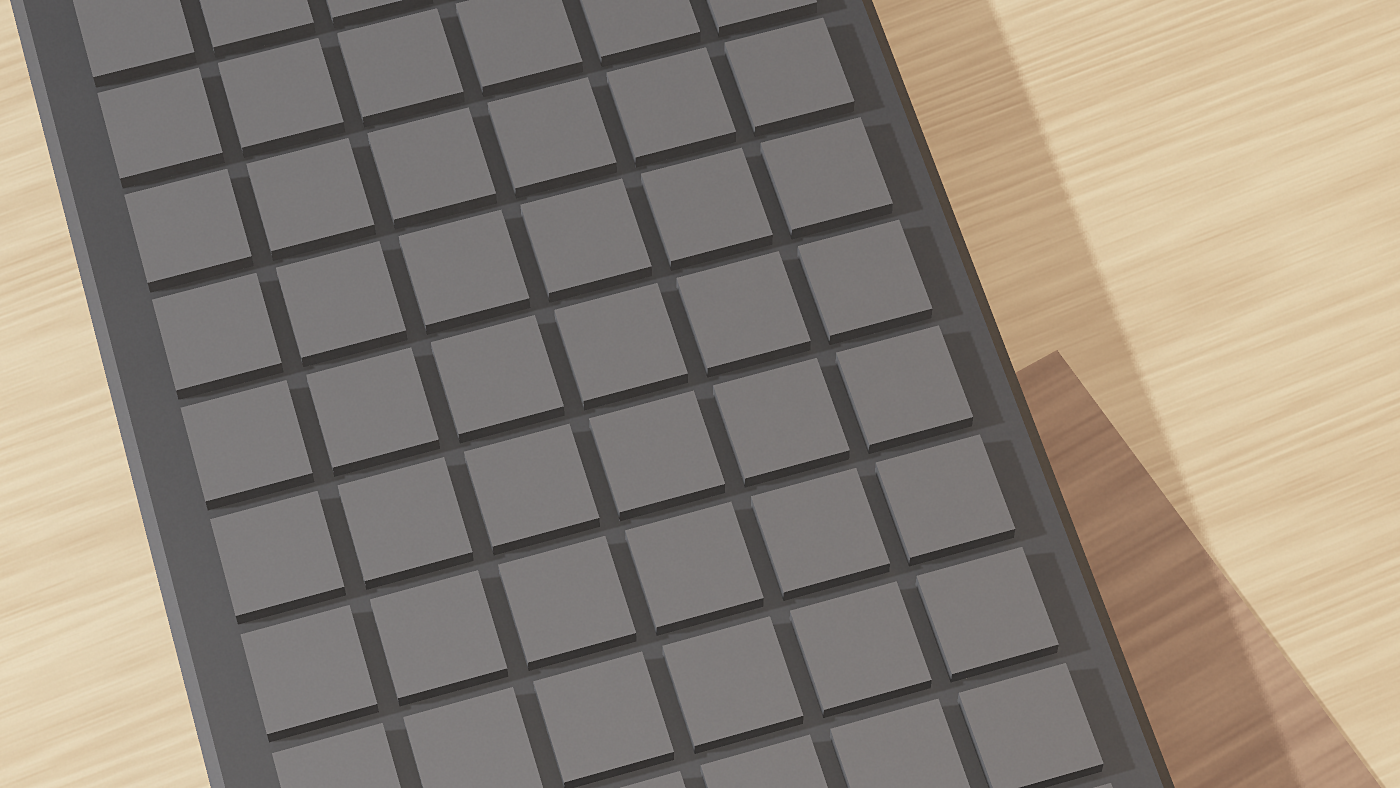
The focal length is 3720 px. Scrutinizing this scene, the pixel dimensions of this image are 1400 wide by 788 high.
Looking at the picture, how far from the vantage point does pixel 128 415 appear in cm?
54.9

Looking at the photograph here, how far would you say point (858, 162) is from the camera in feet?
1.86

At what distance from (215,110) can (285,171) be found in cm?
1.8

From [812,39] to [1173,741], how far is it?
0.12 metres

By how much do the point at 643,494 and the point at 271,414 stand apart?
0.185 ft

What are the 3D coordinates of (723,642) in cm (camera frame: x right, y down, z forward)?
(0.3, 3.5, 52.9)

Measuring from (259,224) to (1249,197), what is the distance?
15.4cm

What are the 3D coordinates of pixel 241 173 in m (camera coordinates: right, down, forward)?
(-0.070, -0.034, 0.569)

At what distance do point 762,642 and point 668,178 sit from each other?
0.08 metres

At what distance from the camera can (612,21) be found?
0.58m

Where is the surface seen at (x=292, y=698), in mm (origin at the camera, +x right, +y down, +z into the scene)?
(-57, 43, 525)

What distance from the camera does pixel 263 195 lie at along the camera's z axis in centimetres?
56.3

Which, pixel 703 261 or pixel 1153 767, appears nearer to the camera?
pixel 1153 767

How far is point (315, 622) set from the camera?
0.53 m

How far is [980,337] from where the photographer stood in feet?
1.82

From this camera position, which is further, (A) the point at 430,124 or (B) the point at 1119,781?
(A) the point at 430,124

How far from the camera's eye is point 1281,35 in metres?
0.60

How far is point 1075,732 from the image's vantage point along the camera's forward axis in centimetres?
52.2

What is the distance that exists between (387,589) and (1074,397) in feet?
0.36

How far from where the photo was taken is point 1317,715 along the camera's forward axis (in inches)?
21.32
